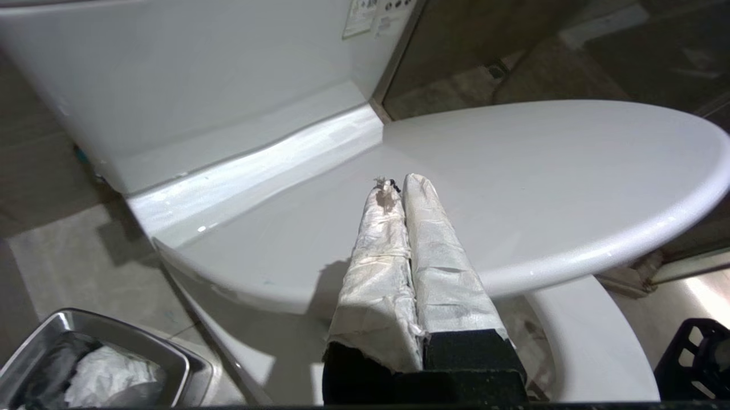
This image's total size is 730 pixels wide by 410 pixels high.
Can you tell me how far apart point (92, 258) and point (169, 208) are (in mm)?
511

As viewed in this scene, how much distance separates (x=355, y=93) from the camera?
591 mm

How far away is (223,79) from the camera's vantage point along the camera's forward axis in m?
0.396

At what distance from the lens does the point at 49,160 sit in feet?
2.298

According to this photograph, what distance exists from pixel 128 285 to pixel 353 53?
739mm

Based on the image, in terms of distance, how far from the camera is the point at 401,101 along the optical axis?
1110 millimetres

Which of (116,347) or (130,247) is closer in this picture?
(116,347)

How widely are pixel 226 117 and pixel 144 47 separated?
0.147 metres

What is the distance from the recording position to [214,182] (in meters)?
0.530

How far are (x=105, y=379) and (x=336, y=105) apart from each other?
0.597m

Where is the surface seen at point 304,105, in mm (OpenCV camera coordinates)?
(-87, -151, 534)

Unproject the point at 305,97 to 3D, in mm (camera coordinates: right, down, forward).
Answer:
(-83, -158, 520)

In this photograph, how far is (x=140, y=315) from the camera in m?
0.823

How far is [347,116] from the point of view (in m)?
0.635

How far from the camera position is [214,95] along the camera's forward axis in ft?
1.342

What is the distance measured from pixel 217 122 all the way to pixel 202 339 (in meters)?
0.583

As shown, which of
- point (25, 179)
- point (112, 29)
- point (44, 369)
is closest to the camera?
point (112, 29)

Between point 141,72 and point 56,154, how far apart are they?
531mm

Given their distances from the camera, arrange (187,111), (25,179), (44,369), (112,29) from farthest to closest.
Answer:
(25,179), (44,369), (187,111), (112,29)

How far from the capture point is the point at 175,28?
312mm

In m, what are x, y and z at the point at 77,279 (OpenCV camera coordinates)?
(-0.642, 0.157, 0.822)

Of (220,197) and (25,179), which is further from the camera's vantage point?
(25,179)
